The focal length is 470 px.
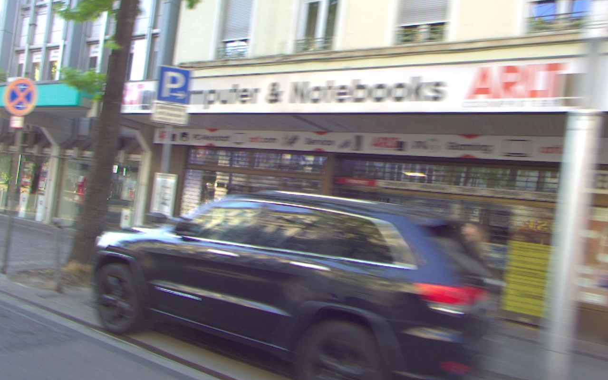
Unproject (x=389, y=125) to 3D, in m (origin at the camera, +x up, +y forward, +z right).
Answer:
(1.16, 8.86, 1.61)

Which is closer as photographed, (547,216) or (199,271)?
(199,271)

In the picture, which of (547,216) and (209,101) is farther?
(209,101)

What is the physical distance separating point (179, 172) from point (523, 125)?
8.70 metres

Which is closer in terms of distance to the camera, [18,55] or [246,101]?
[246,101]

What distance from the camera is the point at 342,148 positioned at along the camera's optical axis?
1007 centimetres

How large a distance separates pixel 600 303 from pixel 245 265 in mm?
6259

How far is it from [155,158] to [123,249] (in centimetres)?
858

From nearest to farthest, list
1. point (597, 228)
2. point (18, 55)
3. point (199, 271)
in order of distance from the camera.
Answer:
point (199, 271) < point (597, 228) < point (18, 55)

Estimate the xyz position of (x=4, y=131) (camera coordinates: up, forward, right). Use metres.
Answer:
(2.18, 19.08, -11.75)

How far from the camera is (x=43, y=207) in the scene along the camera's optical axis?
1620 centimetres

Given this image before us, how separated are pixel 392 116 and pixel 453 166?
1992 mm

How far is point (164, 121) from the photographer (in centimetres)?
821

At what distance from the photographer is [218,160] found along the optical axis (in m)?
12.2

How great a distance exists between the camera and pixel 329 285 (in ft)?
12.5

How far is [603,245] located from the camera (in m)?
7.43

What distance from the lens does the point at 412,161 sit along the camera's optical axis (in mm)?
9695

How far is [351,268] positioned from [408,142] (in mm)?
5958

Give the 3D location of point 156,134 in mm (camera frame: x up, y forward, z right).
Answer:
(1503, 13564, -4181)

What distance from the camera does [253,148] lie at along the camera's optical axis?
451 inches

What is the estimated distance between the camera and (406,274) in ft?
11.9

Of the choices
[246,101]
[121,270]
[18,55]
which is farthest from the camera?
[18,55]

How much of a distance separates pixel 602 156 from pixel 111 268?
24.6ft
